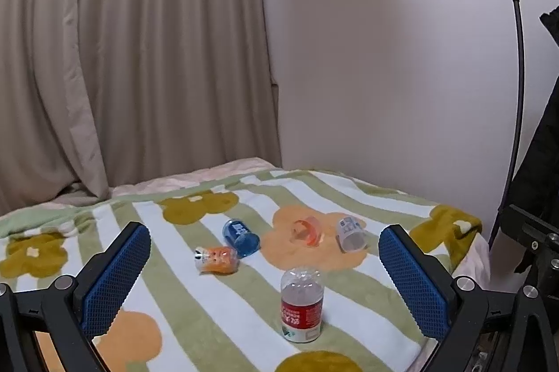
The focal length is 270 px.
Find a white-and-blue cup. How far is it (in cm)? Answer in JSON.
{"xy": [350, 233], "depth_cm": 57.3}
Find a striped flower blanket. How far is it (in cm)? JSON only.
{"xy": [223, 323], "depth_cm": 41.2}
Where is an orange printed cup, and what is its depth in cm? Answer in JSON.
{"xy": [217, 260], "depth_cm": 55.3}
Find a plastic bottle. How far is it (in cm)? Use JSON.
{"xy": [302, 304], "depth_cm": 34.4}
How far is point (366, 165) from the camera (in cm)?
108.8
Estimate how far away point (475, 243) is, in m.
0.521
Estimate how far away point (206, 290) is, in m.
0.503
